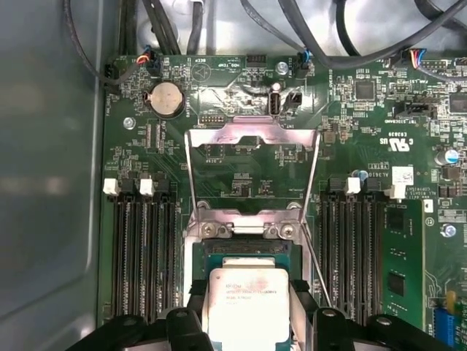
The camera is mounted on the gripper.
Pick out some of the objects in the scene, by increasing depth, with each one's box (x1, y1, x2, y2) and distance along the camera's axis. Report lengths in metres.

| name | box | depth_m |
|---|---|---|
| silver screw | [377, 317, 392, 326] | 0.104 |
| silver screw | [323, 309, 336, 317] | 0.108 |
| black cable | [279, 0, 467, 69] | 0.134 |
| black cable | [63, 0, 139, 86] | 0.141 |
| green motherboard | [99, 55, 467, 335] | 0.162 |
| blue connector | [434, 308, 455, 347] | 0.163 |
| cylindrical capacitor | [435, 149, 459, 166] | 0.167 |
| silver screw | [281, 224, 295, 239] | 0.169 |
| black memory slot | [353, 201, 366, 324] | 0.169 |
| silver screw | [201, 223, 215, 237] | 0.170 |
| silver screw | [441, 224, 457, 238] | 0.172 |
| silver screw | [123, 117, 136, 130] | 0.179 |
| silver screw | [276, 61, 289, 75] | 0.179 |
| black cable | [335, 0, 360, 56] | 0.185 |
| black cable | [142, 0, 171, 55] | 0.192 |
| black cable | [150, 0, 181, 55] | 0.192 |
| black cable | [187, 1, 204, 55] | 0.197 |

